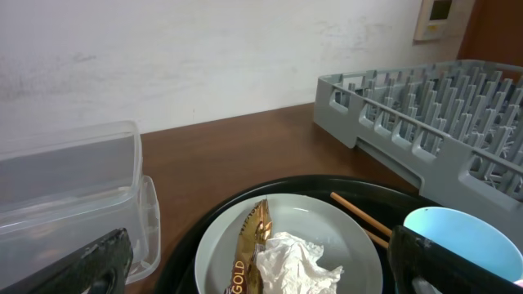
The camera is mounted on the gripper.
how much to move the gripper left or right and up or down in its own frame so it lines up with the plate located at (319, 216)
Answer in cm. 7.2 cm to the right / 15.3 cm down.
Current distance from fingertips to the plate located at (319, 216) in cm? Roughly 25.6 cm.
